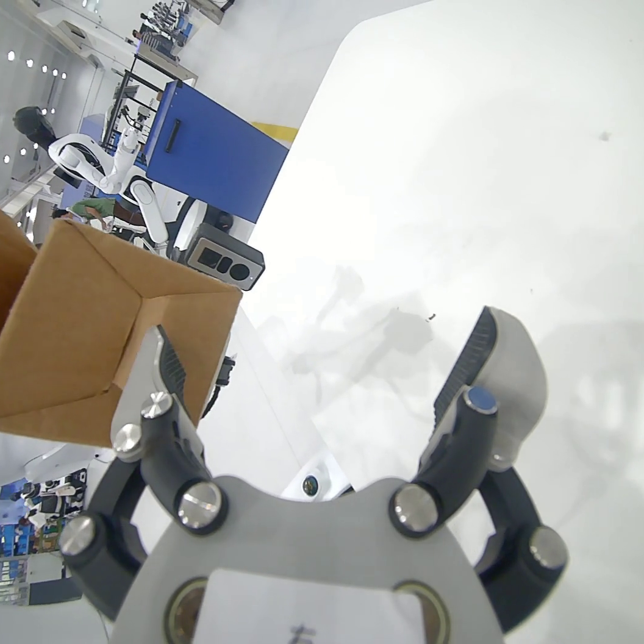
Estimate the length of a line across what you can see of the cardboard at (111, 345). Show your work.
Real size ≈ 8.5 cm
Endpoints: (71, 442), (151, 253)
Apparent size = √((151 − 71)² + (442 − 253)²) = 205 px
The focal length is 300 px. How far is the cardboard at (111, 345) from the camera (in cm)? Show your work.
Depth = focal length × real size / apparent size = 300 × 8.5 / 205 = 12.4 cm
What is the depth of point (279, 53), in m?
2.617
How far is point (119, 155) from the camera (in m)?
1.863
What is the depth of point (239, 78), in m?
3.314
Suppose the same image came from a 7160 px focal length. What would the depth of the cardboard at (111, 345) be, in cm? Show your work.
Depth = focal length × real size / apparent size = 7160 × 8.5 / 205 = 296.9 cm
